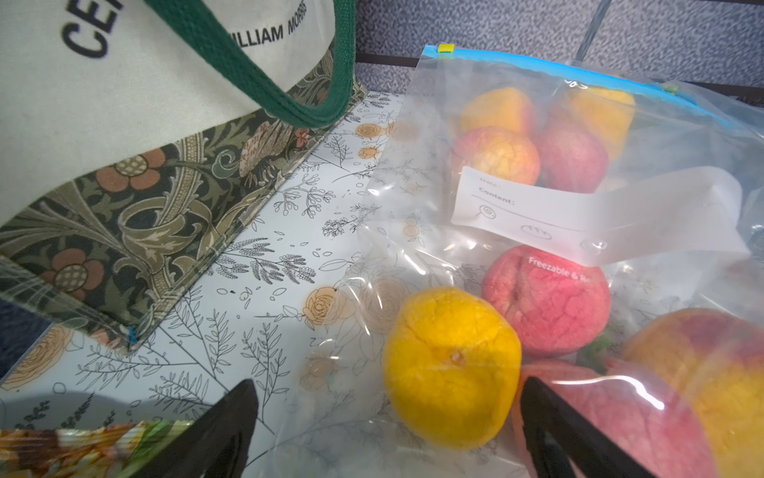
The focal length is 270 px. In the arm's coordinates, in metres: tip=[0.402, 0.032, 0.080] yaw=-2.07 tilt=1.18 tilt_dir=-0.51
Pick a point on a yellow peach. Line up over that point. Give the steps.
Yellow peach: pixel (451, 368)
Spot straight below the gripper: (385, 401)
Error right in the image ≈ 0.026 m
Error up in the image ≈ 0.009 m
Image right, in the arm's axes = (cos(yaw), sin(yaw)) = (cos(-2.07), sin(-2.07)) = (-0.479, -0.878)
Image up, in the arm's axes = (-sin(yaw), cos(yaw)) = (0.878, -0.479)
Move = error right × image right + error up × image up = 0.026 × (-0.479, -0.878) + 0.009 × (0.878, -0.479) = (-0.005, -0.027) m
Goal = tip + move = (0.402, 0.032) + (-0.005, -0.027) = (0.397, 0.005) m
Length of the move = √((-0.005)² + (-0.027)²) = 0.027 m
Already lined up (within 0.02 m)? 0.027 ≥ 0.02, so no
